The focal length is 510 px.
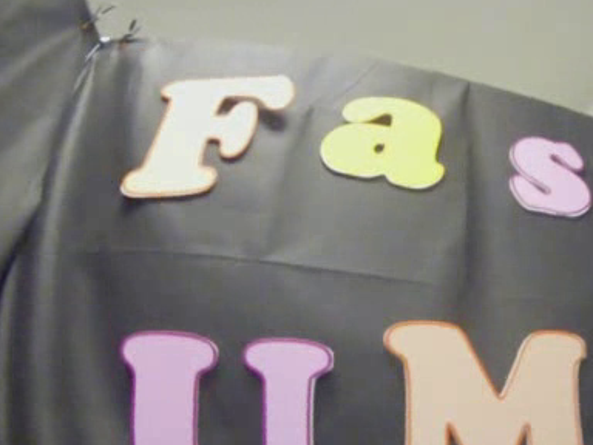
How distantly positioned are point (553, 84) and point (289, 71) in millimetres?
1878

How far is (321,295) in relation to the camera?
72.1 cm

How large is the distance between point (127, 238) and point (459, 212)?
1.821 ft

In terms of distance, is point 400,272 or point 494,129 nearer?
point 400,272

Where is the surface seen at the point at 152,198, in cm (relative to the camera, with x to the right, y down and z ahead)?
(-24.9, -5.6, 83.0)

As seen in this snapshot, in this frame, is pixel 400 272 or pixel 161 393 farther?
pixel 400 272

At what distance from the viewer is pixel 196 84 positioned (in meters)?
0.98

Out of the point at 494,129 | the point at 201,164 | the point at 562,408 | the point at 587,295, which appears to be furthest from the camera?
the point at 494,129

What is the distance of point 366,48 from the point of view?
2.32m

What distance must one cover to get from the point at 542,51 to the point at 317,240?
2.02m

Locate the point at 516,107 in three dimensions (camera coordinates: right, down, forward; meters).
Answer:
(0.459, -0.313, 1.046)

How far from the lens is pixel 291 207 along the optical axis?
82.1cm

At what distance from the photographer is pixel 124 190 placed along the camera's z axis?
2.753 feet

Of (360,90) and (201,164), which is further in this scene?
(360,90)

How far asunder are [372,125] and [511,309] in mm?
476

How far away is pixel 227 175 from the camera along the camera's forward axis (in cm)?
85.5

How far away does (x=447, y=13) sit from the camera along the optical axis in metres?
2.09

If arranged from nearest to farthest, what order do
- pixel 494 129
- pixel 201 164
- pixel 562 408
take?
pixel 562 408 < pixel 201 164 < pixel 494 129

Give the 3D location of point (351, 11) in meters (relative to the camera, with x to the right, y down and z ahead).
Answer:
(0.122, -1.095, 2.146)

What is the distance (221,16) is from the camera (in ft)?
7.18

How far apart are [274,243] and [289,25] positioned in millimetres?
1813

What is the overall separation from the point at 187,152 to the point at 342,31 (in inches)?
64.79

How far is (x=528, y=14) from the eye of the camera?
6.599ft
